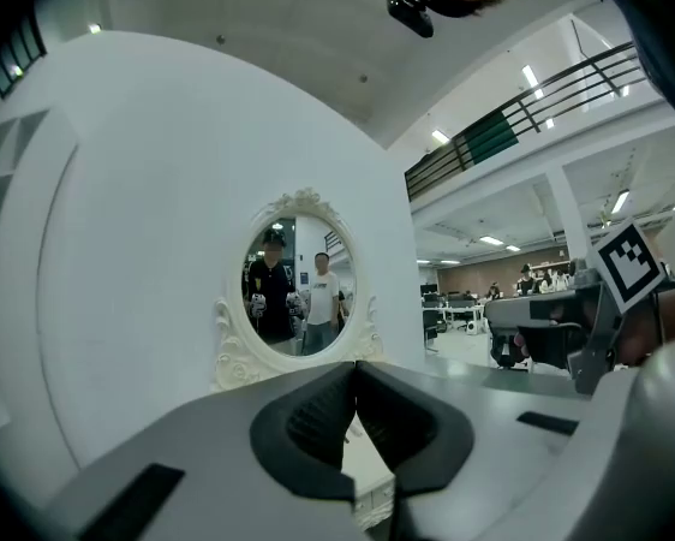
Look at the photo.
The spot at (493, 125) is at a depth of 1.91 m.
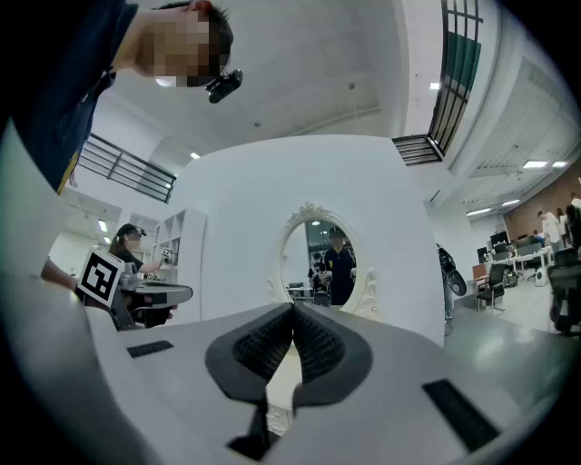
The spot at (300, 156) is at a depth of 1.07 m.
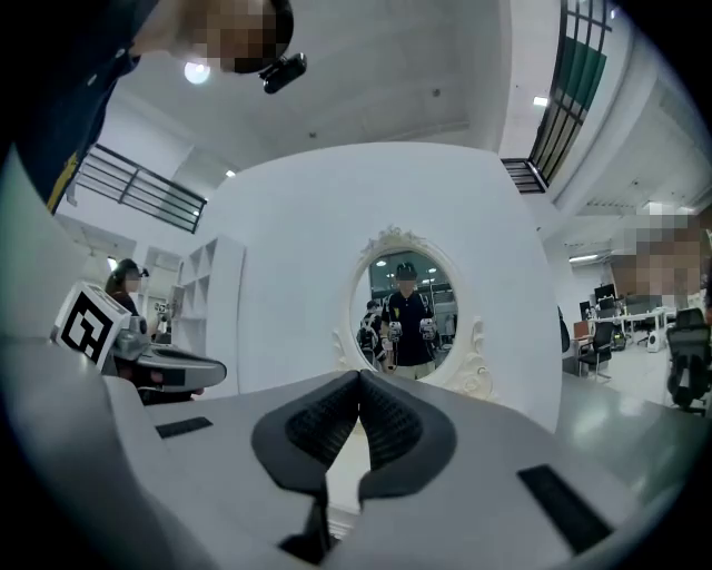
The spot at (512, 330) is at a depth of 0.51 m.
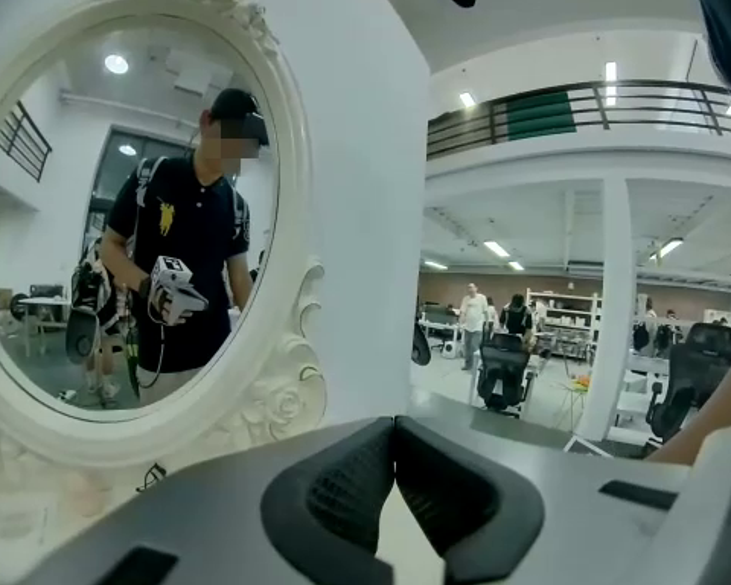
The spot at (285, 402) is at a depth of 0.35 m.
